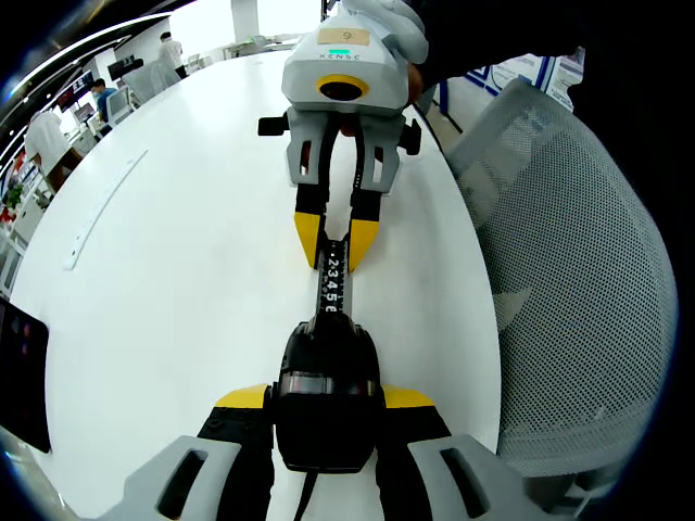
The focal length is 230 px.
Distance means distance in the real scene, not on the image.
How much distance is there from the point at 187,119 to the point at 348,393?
2.086ft

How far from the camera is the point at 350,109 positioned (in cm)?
12.8

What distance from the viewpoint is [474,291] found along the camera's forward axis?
0.650ft

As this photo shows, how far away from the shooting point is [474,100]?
1.31 meters

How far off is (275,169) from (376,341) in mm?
234

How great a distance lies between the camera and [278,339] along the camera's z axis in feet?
0.57

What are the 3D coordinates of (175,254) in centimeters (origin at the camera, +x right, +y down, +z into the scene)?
(-17.1, -2.2, 20.5)

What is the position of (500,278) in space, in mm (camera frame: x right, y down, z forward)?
(192, 4, 218)

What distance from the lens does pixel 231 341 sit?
16.9 centimetres

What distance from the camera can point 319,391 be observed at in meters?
0.08

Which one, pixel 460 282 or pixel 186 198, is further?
pixel 186 198

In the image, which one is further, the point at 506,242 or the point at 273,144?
the point at 273,144

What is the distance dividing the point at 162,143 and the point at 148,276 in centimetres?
35.7

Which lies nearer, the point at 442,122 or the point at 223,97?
the point at 223,97

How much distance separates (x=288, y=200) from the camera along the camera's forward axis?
24.0 cm

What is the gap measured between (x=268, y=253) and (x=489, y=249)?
0.844 ft

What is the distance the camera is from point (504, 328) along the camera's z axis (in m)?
0.19

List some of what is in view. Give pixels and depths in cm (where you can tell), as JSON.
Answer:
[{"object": "blade", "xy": [333, 279], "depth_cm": 18.9}, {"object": "tape measure case", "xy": [327, 394], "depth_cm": 7.8}, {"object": "grey mesh chair", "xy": [576, 282]}]
